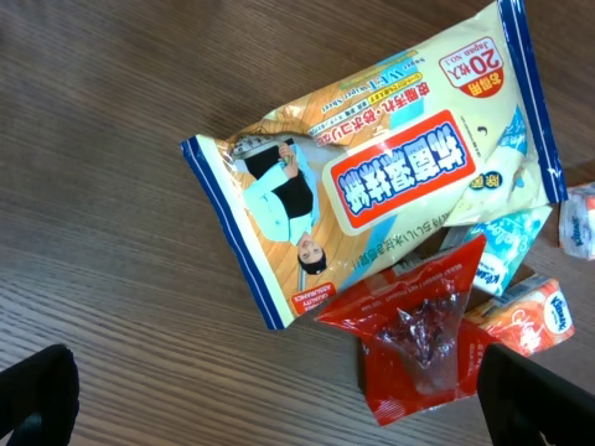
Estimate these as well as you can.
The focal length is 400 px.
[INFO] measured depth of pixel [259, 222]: 237 millimeters.
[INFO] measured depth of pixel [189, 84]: 248 millimeters.
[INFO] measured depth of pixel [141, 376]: 285 millimeters.
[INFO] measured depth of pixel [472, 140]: 244 millimeters.
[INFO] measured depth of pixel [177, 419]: 298 millimeters.
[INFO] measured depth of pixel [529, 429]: 81 millimeters.
